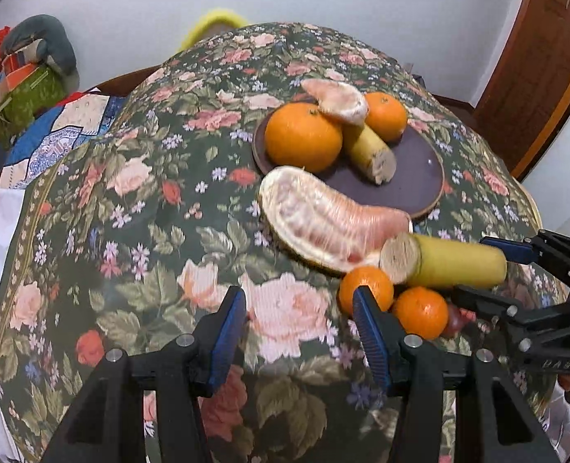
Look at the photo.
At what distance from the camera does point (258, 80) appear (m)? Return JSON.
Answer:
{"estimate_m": 0.351}
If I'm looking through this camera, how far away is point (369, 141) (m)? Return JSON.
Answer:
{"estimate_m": 0.204}
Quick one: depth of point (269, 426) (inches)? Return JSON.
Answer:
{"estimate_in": 3.9}
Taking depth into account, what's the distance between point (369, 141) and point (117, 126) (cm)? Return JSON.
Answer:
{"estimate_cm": 44.5}
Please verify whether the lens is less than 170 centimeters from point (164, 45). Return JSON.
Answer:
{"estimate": true}
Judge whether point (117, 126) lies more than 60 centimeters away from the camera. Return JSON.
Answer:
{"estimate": false}
